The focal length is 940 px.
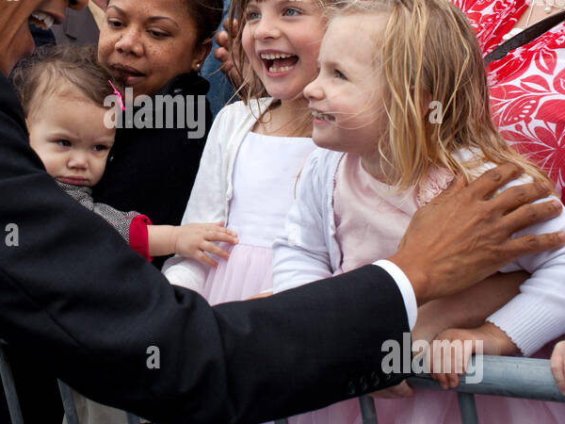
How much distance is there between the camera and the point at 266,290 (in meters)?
2.27

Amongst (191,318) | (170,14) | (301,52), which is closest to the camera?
(191,318)

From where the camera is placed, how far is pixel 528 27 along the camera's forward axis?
2.16 m

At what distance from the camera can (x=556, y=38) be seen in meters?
2.05

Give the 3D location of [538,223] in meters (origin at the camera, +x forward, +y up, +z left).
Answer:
(1.72, -0.02, -0.44)

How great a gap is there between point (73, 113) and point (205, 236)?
2.03 feet

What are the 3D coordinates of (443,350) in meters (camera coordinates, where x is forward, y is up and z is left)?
(1.64, -0.23, -0.27)

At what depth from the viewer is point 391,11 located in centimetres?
190

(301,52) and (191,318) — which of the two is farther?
(301,52)

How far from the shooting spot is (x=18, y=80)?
9.15 ft

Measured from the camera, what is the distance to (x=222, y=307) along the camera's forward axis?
4.89 ft

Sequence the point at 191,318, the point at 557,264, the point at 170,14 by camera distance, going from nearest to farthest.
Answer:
1. the point at 191,318
2. the point at 557,264
3. the point at 170,14

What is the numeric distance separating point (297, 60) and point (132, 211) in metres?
0.64

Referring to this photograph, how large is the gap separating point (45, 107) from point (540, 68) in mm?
1376

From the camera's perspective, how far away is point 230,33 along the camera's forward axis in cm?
268

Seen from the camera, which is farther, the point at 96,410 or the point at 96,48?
the point at 96,48

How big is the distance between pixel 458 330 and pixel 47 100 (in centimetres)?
146

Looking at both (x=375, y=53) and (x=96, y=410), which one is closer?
(x=375, y=53)

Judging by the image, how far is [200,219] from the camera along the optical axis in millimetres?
2462

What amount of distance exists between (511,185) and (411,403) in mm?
444

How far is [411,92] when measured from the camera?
183 cm

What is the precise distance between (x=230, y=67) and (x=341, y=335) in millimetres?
1495

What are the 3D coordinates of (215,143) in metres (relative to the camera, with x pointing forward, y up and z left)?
(2.53, 0.18, 0.18)
